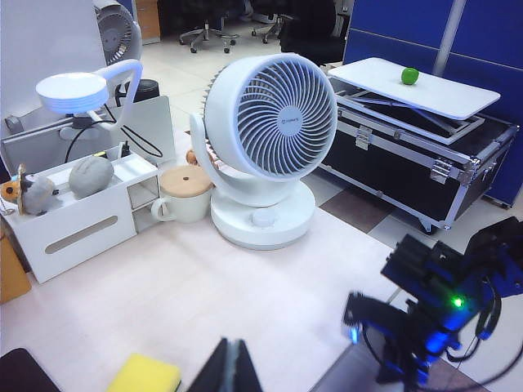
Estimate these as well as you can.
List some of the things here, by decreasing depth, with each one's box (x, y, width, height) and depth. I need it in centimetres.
1. black office chair: [280, 0, 69, 65], 336.4 cm
2. green apple: [401, 68, 18, 17], 181.9 cm
3. white folding table: [329, 58, 171, 62], 176.2 cm
4. white desk fan: [93, 0, 49, 65], 108.9 cm
5. beige mug: [151, 166, 61, 57], 68.4 cm
6. white desk organizer: [5, 148, 154, 135], 59.6 cm
7. white desk fan: [190, 54, 147, 196], 55.8 cm
8. yellow sponge: [107, 354, 74, 38], 45.4 cm
9. white desk lamp: [36, 60, 107, 71], 35.6 cm

